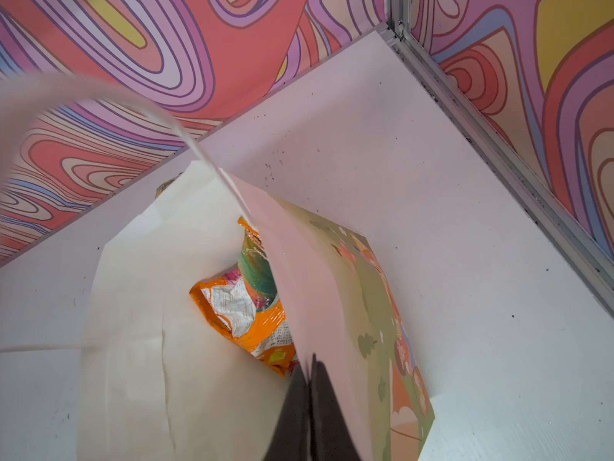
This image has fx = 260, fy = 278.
Query: Looking at this photo, what's the depth of pixel 183,102 in metres?
Result: Close to 0.545 m.
Query: Quick check: how far is pixel 183,102 from pixel 524,209 in metres?
Result: That's roughly 0.630 m.
Query: Depth check: which is nearer the camera, pixel 169,46 or pixel 524,209?
Result: The closer one is pixel 524,209.
Query: Distance from pixel 177,231 to pixel 334,90 in metres?
Result: Best guess: 0.426 m.
Query: Which is nearest the camera out of pixel 405,58 and pixel 177,231?
Result: Pixel 177,231 is nearer the lens.
Query: Need depth of pixel 532,152 from the camera. Measure in metres.
Result: Maybe 0.373 m.
